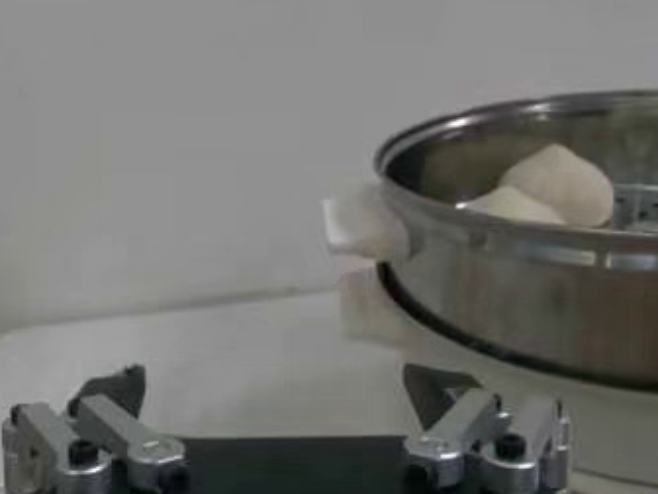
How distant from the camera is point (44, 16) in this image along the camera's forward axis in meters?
0.592

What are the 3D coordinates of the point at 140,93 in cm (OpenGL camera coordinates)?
(-19.3, 15.6, -63.2)

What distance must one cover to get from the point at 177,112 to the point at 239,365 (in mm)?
262

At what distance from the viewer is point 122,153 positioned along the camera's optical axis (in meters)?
0.653

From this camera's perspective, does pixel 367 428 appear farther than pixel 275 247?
No

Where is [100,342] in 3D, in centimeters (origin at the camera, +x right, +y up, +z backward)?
(-24.4, -10.1, -66.3)

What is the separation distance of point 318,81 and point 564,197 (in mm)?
293

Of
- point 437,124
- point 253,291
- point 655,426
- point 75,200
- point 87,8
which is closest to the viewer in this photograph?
point 655,426

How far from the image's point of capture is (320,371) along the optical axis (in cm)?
59.3

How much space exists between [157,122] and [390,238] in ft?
1.234

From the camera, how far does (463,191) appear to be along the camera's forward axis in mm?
493

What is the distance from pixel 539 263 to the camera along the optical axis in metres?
0.291

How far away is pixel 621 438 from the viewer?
0.309 m

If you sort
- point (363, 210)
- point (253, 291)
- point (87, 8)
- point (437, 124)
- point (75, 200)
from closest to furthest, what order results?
point (363, 210)
point (437, 124)
point (87, 8)
point (75, 200)
point (253, 291)

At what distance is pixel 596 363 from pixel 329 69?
0.435 metres

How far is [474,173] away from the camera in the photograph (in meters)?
0.496

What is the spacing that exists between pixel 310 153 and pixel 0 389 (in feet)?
1.277

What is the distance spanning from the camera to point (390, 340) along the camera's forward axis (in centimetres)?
39.1

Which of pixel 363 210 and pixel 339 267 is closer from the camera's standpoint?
pixel 363 210

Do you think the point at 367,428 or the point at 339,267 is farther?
the point at 339,267

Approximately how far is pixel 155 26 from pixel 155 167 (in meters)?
0.144

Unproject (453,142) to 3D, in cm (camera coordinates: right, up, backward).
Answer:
(8.9, 7.7, -48.9)

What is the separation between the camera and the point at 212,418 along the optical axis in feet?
1.758
